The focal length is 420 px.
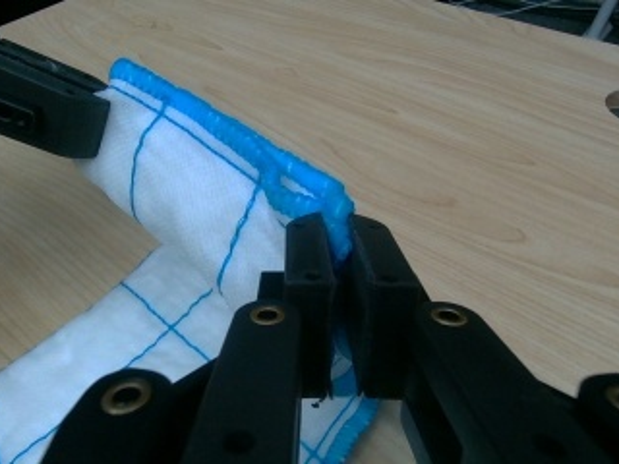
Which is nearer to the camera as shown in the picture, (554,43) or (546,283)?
(546,283)

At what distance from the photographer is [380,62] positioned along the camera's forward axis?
357 mm

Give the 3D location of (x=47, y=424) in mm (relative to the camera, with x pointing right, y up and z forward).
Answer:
(-110, -81, 171)

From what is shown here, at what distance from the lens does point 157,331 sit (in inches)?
7.87

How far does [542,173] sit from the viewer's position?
26.7 cm

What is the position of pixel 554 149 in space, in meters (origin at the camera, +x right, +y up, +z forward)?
(0.160, 0.054, 0.281)

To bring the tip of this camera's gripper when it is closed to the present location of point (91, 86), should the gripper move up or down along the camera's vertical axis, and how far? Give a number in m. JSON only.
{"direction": "up", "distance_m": 0.056}

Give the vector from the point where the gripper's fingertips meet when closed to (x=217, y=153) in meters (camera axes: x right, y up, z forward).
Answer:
(-0.029, 0.028, 0.003)

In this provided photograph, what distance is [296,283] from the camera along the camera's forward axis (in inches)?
2.87

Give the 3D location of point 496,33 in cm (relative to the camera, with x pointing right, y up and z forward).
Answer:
(16.8, 17.9, 38.5)

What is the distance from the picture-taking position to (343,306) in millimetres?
91

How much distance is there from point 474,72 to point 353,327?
0.32 m

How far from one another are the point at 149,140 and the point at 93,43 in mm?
339

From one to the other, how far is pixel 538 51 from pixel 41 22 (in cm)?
48.7

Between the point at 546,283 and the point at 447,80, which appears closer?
the point at 546,283

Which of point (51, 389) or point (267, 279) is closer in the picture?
point (267, 279)

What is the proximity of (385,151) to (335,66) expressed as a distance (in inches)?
4.54

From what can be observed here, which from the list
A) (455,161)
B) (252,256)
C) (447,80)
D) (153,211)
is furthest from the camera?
(447,80)

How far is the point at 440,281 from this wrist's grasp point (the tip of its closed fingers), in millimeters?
123

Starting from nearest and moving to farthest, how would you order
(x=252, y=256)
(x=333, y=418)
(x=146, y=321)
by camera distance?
1. (x=252, y=256)
2. (x=333, y=418)
3. (x=146, y=321)

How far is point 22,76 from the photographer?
12.5 centimetres

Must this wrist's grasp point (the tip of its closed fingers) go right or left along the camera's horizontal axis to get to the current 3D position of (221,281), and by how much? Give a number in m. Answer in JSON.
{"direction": "left", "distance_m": 0.028}

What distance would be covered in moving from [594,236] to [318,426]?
182mm

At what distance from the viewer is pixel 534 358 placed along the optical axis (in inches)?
7.51

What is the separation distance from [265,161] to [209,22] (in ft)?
1.23

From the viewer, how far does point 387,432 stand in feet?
0.56

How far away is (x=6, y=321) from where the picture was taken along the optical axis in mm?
205
